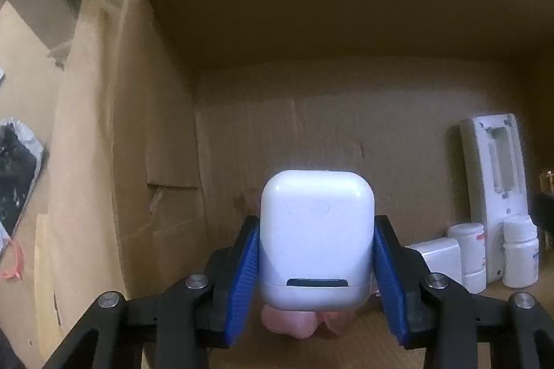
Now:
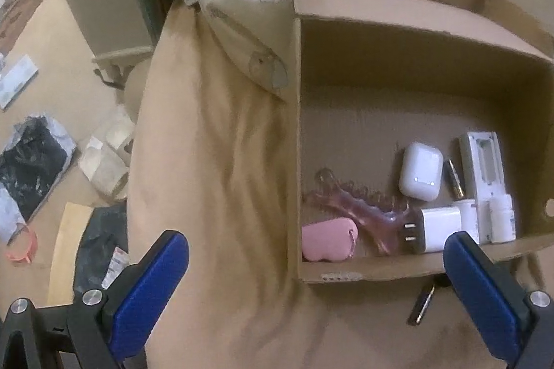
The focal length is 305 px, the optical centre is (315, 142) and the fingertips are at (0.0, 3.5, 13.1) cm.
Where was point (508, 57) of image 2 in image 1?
out of view
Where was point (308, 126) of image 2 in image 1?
[217, 133]
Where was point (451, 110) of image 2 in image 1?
[446, 81]
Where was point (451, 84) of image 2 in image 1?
[444, 43]
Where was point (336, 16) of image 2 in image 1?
out of view
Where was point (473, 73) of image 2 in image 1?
[475, 23]
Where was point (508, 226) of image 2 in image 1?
[530, 264]
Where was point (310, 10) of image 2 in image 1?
out of view
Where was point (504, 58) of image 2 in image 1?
out of view
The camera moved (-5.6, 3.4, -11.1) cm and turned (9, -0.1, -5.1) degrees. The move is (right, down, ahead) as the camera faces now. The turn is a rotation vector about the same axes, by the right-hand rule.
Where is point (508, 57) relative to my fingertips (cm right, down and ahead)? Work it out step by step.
Same point in image 1: out of view, so can't triangulate
Estimated depth ≈ 25.5 cm
Right of the camera ≈ 19.5 cm
Down from the camera ≈ -8.6 cm
Offset = (right, down, depth) − fingertips = (19.5, -8.6, 25.5) − (0.0, 3.5, 13.1) = (19.5, -12.1, 12.4) cm
Would the fingertips close on that exact spot? no
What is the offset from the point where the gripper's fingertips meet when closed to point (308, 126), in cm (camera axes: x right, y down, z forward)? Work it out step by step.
Same point in image 1: (217, 133)
Lens distortion: small
With the camera's turn undone = (217, 133) rotated by (-9, 0.1, 5.1) degrees = (216, 172)
Parallax in x = 216 − 308 = -92 px
Pixels from centre = 216 − 315 = -99 px
Depth = (focal length × move right − pixels from centre × move ahead) ÷ parallax = (305 × (-5.6) − (-99) × (-11.1)) ÷ (-92) = (-1708 − 1098.9) ÷ (-92) = -2806.9 ÷ (-92) = 30.5 cm
Right of the camera = (x − centre x) × depth ÷ focal length = (308 − 315) × 30.5 ÷ 305 = -0.7 cm
Down from the camera = (y − centre y) × depth ÷ focal length = (126 − 142) × 30.5 ÷ 305 = -1.6 cm
Offset = (right, down, depth) − fingertips = (-0.7, -1.6, 30.5) − (0.0, 3.5, 13.1) = (-0.7, -5.1, 17.4) cm
Would the fingertips close on that exact spot? no
